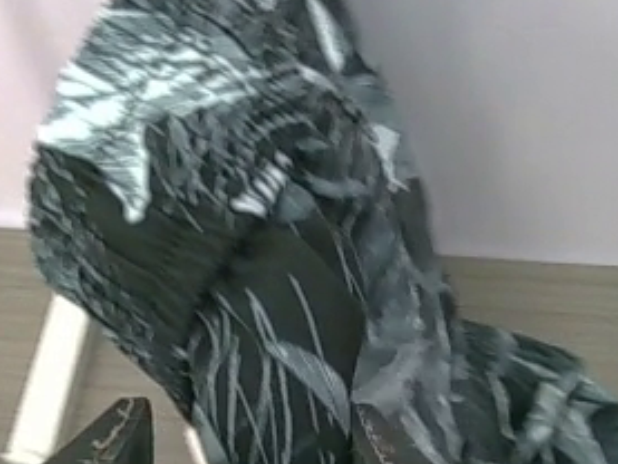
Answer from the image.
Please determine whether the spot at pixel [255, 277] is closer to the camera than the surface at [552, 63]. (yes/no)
yes
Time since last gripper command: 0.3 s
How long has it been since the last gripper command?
0.3 seconds
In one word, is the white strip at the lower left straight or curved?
Straight
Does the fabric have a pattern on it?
Yes, it has a pattern of light streaks and patches on a dark background.
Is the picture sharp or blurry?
The picture is rather blurry, with soft edges and little fine detail.
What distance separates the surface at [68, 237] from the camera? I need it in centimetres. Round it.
12 centimetres
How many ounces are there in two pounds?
There are 32 ounces in two pounds.
